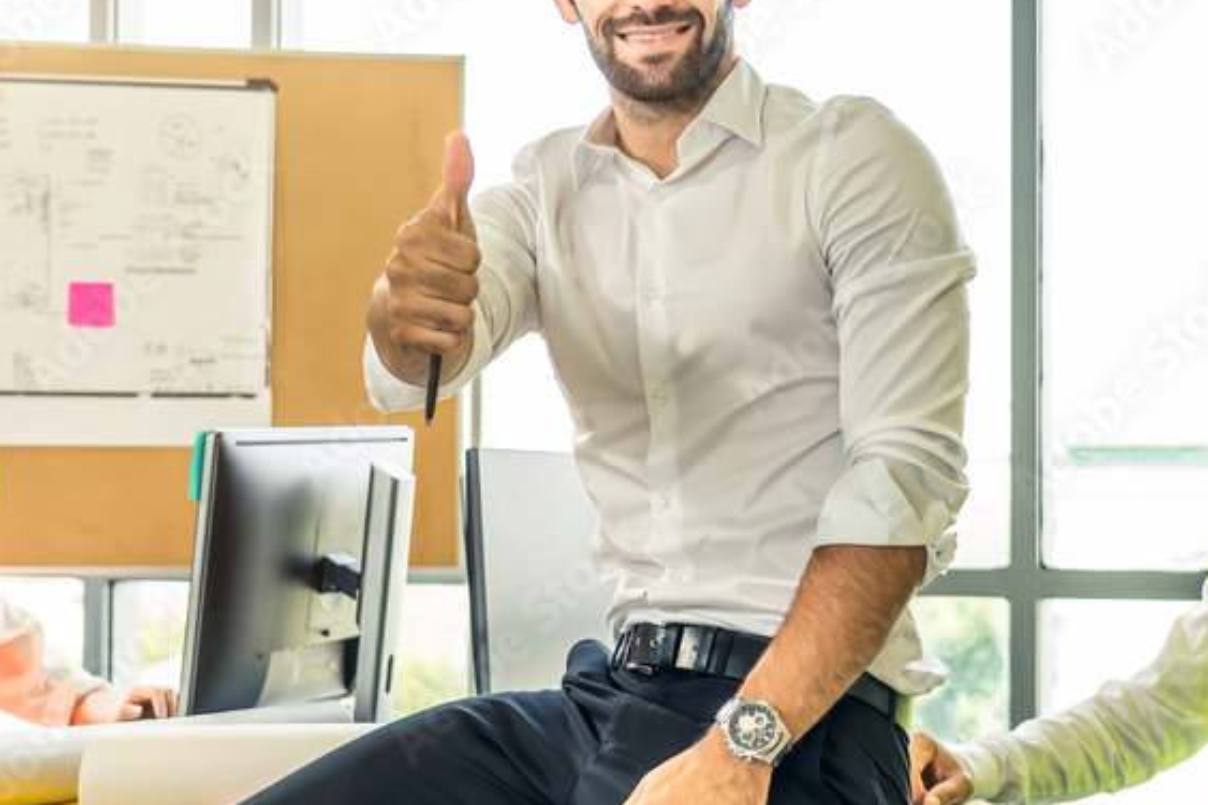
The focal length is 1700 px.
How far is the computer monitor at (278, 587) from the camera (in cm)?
215.8
